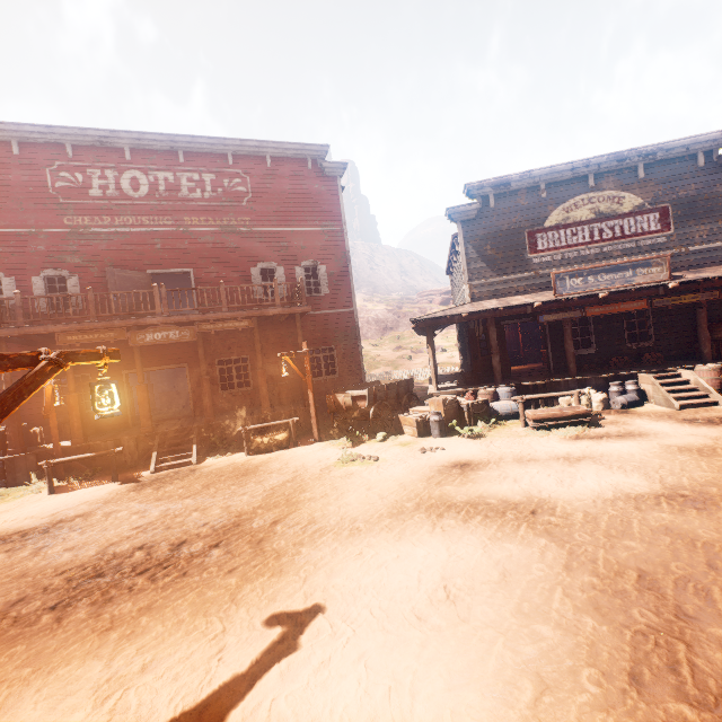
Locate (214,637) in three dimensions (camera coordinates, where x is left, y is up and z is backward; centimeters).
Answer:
(149, -282, -367)

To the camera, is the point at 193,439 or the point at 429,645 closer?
the point at 429,645

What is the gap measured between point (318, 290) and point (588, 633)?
15.9m

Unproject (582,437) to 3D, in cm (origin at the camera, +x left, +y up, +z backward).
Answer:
(-549, -189, -895)

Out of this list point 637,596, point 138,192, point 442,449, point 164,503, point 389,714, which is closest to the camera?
point 389,714

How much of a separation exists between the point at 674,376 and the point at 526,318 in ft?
16.2

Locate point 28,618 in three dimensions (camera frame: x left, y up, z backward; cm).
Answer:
(405, -314, -440)

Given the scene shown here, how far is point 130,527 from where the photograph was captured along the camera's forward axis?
270 inches

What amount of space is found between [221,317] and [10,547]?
317 inches

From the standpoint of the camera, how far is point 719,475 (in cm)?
591

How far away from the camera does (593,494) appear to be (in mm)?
5781

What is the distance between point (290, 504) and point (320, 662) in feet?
12.8

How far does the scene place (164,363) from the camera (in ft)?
49.5

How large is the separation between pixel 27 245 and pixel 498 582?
60.7 ft

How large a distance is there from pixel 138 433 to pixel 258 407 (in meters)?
4.71

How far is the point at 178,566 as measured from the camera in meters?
5.17

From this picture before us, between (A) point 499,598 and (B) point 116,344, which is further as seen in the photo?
(B) point 116,344

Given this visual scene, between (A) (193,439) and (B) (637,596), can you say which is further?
(A) (193,439)

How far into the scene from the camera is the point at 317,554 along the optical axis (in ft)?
16.5

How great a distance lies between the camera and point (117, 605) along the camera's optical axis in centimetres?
446

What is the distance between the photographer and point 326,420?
15289 mm

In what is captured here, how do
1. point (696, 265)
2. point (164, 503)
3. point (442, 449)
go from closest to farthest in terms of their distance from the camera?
point (164, 503) < point (442, 449) < point (696, 265)

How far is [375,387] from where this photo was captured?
1174 centimetres
